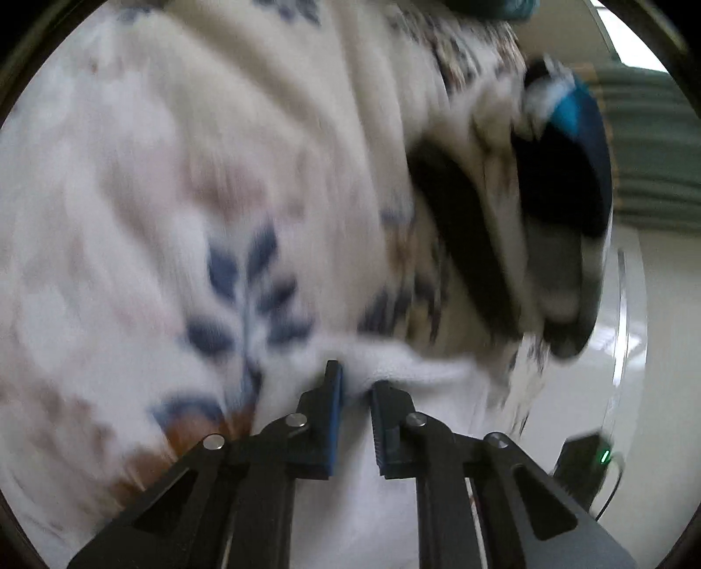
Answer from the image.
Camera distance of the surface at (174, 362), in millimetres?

about 120 mm

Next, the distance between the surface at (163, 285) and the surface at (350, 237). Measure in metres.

about 0.14 m

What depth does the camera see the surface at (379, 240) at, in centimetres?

about 22 cm

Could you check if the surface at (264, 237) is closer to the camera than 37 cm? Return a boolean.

true

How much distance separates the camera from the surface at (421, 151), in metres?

about 0.25 m

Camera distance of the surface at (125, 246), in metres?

about 0.10 m

